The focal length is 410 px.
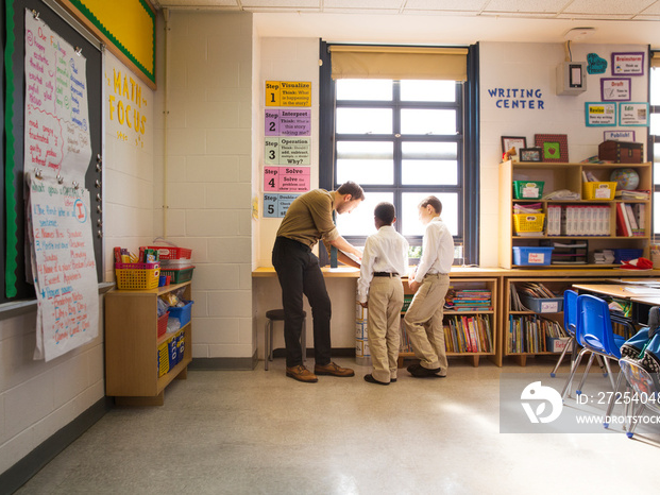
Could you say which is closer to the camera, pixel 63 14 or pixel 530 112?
pixel 63 14

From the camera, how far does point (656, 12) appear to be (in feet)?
11.6

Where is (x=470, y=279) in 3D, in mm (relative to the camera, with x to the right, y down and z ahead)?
(1281, 296, 3692)

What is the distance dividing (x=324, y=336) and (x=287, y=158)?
176cm

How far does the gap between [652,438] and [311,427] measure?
1.95m

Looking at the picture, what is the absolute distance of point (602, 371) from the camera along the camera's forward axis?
11.5 ft

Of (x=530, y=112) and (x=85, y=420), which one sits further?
(x=530, y=112)

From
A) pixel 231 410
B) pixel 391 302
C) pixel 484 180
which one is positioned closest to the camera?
pixel 231 410

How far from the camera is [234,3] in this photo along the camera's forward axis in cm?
338

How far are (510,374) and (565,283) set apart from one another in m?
1.24

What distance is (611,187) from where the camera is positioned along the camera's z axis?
3741mm

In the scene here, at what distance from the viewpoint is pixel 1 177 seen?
1.76m

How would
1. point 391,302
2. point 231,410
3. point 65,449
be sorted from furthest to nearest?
point 391,302 > point 231,410 > point 65,449

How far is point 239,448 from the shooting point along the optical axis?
218 centimetres

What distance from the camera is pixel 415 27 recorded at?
381cm

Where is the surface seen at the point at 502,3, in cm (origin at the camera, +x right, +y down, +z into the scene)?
(144, -205, 339)

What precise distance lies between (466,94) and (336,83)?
1356mm

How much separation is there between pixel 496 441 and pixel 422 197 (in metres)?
2.51

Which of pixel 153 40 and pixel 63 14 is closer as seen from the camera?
pixel 63 14

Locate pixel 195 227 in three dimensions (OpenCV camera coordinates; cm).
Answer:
(-117, -17, 351)

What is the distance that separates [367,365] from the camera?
370 cm

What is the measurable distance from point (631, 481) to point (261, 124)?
3701 mm

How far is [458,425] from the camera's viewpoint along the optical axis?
8.03 feet
